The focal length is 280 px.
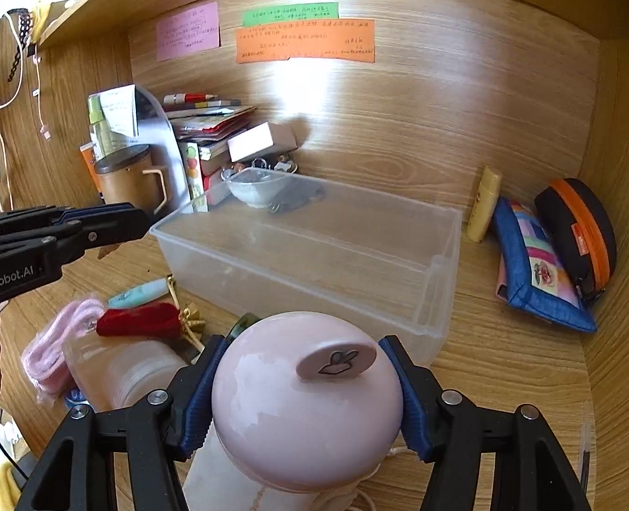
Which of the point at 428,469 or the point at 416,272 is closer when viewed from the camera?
the point at 428,469

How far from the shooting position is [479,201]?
12.67 inches

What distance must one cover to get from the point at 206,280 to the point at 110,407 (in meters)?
0.14

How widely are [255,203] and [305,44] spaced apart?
24.4 centimetres

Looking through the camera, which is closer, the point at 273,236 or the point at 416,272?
the point at 416,272

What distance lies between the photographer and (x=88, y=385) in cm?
12.6

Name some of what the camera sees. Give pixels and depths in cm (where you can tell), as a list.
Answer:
- white face mask (252, 504): 9.8 cm
- clear box (422, 315)
- plastic packet (132, 370): 13.2 cm
- round pink jar (302, 407): 6.7 cm
- pink cloth (63, 338)

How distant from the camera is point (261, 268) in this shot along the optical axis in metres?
0.19

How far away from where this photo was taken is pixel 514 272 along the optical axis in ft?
0.73

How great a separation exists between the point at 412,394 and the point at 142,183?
398 millimetres

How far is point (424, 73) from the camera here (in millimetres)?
293

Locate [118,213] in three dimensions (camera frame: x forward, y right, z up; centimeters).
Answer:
(13.1, -10.9, 2.5)

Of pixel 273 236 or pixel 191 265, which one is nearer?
pixel 191 265

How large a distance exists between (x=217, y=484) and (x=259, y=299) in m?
0.14

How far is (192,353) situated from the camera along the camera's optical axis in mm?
183

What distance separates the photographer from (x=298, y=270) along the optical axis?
302mm

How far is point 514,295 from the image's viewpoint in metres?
0.21

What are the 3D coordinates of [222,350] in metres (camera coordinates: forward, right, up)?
(0.095, -0.033, -0.034)
